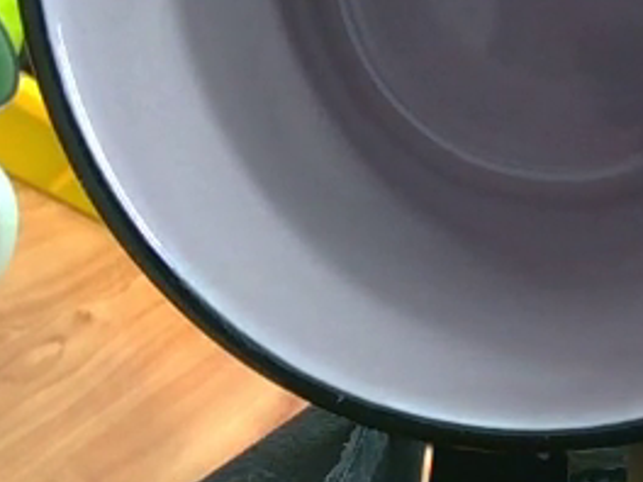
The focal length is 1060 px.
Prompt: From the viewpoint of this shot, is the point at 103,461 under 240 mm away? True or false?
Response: false

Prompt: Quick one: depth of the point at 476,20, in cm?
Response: ~12.6 cm

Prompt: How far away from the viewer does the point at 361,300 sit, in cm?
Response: ~10.3 cm

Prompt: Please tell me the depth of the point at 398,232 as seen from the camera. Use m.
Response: ~0.116 m

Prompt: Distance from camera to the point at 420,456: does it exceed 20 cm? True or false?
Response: false

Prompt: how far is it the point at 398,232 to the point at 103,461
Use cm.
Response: ~44.3 cm

